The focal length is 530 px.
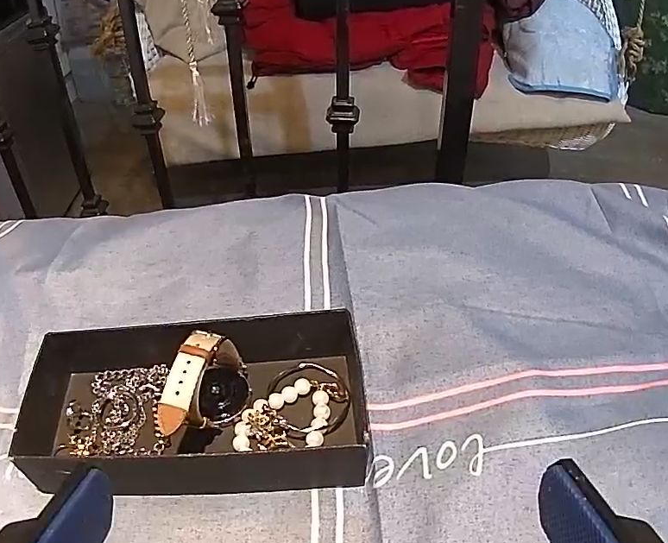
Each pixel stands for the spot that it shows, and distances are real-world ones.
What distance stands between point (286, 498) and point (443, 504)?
0.274ft

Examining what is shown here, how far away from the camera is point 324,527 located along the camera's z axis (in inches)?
9.94

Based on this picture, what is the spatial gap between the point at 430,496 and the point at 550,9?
46.85 inches

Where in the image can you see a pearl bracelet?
(290, 415)

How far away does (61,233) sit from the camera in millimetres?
432

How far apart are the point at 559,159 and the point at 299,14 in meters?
0.854

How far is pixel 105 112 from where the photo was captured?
1.748 meters

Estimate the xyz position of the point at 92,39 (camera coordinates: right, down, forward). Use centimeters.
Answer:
(-86.7, -86.3, 166.3)

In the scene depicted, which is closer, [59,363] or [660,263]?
[59,363]

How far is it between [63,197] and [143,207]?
23.3 centimetres

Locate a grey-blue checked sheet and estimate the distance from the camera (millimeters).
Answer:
(583,342), 322 millimeters

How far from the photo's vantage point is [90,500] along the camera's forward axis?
0.091m

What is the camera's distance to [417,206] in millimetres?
430

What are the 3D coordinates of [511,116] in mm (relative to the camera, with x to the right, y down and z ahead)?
(360, -319, 1011)

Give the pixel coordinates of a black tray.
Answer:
[186, 476]

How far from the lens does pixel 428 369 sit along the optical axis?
317 millimetres

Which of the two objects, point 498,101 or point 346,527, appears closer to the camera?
point 346,527

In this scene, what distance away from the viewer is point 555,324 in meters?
0.334

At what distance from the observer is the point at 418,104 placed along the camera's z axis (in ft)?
3.386

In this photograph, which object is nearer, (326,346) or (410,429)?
(410,429)

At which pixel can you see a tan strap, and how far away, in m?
[185,383], 0.262 m
